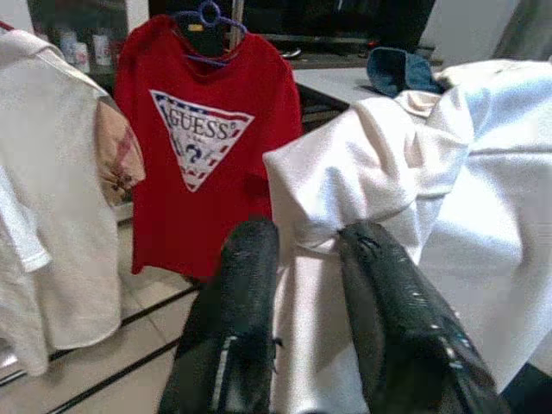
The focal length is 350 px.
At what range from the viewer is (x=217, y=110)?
75.8cm

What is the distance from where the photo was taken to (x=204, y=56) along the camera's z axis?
2.349ft

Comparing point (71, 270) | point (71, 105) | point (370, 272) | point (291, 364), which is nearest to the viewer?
point (370, 272)

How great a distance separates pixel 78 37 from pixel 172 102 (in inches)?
22.49

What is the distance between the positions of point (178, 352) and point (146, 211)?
0.88 meters

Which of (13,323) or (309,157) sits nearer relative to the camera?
(309,157)

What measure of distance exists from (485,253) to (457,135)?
0.04 m

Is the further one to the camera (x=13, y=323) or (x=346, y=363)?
(x=13, y=323)

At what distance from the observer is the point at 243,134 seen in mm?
788

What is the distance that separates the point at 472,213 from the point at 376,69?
2.822 ft

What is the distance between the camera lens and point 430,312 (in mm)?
62

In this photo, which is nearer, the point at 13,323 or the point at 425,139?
the point at 425,139

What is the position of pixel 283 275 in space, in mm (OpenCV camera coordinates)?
(0, 21, 110)

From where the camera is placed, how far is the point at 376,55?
34.41 inches

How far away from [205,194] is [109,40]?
0.65 metres

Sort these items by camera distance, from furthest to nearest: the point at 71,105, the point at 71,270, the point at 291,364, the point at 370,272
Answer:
1. the point at 71,270
2. the point at 71,105
3. the point at 291,364
4. the point at 370,272

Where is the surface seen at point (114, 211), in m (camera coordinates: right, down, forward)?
(-0.296, 0.008, 0.615)

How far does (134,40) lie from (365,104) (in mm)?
727

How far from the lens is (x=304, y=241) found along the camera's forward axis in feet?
0.35

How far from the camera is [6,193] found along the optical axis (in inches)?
17.78

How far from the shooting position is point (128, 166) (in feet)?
1.74

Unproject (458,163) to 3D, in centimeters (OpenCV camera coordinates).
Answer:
(5.6, -1.4, 11.1)

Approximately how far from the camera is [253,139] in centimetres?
78.9
